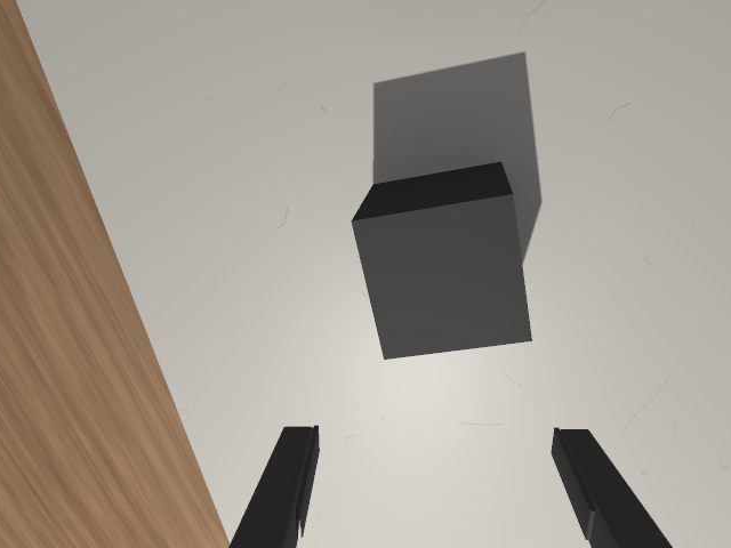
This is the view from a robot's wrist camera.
(1) What's the straight distance from the cube at pixel <443, 262> over to pixel <54, 518>? [inches]
Solution: Around 11.6in.
(2) If I'm looking through this camera, how far away is pixel <54, 518>? [inches]
Solution: Around 13.4in.
(3) Now determine: the cube at pixel <443, 262> or pixel <33, 80>, which is farther from the camera?
Solution: Pixel <33, 80>.
(4) pixel <67, 266> further than 20in from cam
Return a boolean.
Solution: False
(5) how far pixel <33, 80> from pixel <449, 396>
[inches]
Solution: Around 8.9in.
(6) Now determine: pixel <668, 202> or pixel <179, 225>, which is farther from the camera?
Solution: Pixel <179, 225>.
